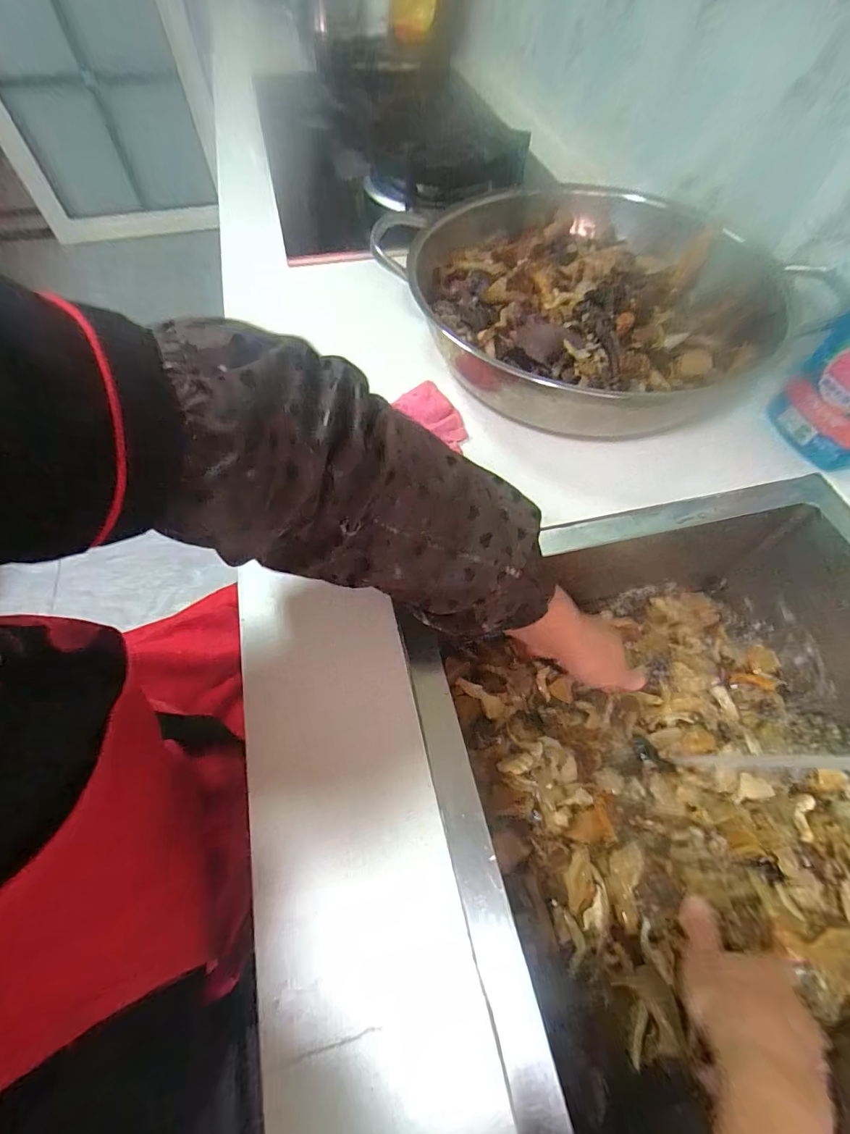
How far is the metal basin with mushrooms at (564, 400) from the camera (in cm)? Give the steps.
Endpoints: (426, 325), (790, 288)
Physical size ≈ 36.8 cm
Apparent size = √((790 - 426)² + (325 - 288)²) = 366 px
Focal length ≈ 450 px
Depth = focal length × physical size / apparent size = 450 × 36.8 / 366 = 45.2 cm
